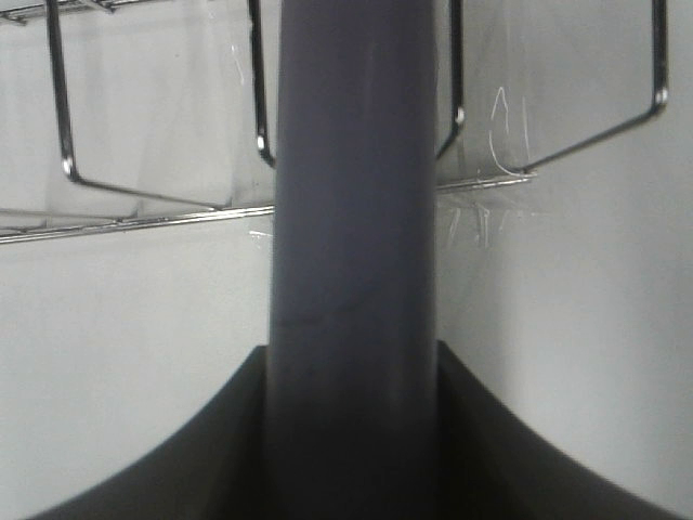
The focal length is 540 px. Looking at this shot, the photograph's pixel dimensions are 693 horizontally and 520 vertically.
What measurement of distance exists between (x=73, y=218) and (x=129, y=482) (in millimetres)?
175

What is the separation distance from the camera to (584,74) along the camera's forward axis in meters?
0.199

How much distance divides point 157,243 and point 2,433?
0.105 meters

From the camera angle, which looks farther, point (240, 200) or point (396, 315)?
point (240, 200)

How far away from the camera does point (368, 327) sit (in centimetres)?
8.9

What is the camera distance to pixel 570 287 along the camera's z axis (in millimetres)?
206

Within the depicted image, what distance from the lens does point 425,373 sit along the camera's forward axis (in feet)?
0.307

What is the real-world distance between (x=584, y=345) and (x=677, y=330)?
0.034 metres

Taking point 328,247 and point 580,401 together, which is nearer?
point 328,247

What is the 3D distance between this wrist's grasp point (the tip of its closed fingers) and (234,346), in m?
0.107

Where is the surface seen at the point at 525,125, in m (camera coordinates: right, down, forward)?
(0.066, -0.043, 0.201)

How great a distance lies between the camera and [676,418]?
20.7 centimetres

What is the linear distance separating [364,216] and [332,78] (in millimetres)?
25

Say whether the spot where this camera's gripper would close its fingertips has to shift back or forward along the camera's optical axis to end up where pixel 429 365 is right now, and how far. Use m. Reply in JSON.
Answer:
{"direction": "back", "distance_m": 0.022}

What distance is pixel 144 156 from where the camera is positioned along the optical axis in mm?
213

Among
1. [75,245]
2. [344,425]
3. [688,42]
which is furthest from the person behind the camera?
[75,245]

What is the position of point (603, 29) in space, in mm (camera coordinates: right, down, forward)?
(92, -76, 197)

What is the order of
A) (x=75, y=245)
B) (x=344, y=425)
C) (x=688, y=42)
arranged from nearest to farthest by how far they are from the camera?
(x=344, y=425) → (x=688, y=42) → (x=75, y=245)

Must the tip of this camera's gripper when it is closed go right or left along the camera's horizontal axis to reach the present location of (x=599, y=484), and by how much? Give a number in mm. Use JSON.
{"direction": "right", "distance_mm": 31}

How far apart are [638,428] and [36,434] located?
24.0 centimetres

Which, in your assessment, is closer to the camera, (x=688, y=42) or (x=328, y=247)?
(x=328, y=247)

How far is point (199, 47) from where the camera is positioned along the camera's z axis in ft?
0.681

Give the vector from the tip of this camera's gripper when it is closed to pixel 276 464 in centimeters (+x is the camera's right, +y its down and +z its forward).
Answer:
(-1.2, 0.5, -3.1)

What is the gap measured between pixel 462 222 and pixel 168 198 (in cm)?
11.5

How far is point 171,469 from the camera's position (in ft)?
0.232

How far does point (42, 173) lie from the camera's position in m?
0.216

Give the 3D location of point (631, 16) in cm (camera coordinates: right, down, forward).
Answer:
(10.2, -8.0, 19.6)
